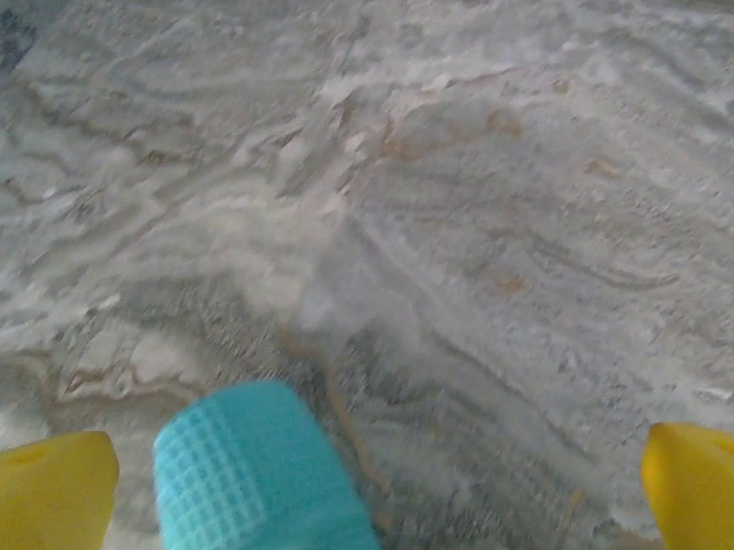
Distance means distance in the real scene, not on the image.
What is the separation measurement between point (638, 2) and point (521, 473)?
0.751ft

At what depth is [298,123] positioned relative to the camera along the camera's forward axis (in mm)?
224

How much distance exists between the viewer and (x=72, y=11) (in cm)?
27.7

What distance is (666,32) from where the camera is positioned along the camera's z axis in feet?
0.77

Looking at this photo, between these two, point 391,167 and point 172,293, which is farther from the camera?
point 391,167

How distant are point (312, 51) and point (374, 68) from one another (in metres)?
0.03

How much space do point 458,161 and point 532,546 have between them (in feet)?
0.44

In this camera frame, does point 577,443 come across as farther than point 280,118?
No

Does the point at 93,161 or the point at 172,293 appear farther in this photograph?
the point at 93,161

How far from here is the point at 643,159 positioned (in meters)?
0.20

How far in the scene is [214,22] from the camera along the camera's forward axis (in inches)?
10.35

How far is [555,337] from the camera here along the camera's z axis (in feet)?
0.55

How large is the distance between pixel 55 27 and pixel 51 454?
0.897ft

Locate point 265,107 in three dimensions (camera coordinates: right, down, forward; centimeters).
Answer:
(-4.5, -7.4, 23.0)

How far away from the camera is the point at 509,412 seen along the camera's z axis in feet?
0.52

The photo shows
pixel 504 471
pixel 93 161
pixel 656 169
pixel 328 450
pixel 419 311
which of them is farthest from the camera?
pixel 93 161

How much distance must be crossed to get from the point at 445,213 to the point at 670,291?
0.08 m

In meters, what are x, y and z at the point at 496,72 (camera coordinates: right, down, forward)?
(0.057, -0.090, 0.230)

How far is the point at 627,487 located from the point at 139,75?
0.847ft

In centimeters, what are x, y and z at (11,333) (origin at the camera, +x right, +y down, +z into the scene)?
(-12.3, 2.0, 18.1)

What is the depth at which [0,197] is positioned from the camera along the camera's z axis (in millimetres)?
215

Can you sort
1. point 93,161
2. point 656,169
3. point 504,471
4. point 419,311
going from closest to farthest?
1. point 504,471
2. point 419,311
3. point 656,169
4. point 93,161

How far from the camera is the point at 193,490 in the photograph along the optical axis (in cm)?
11.1
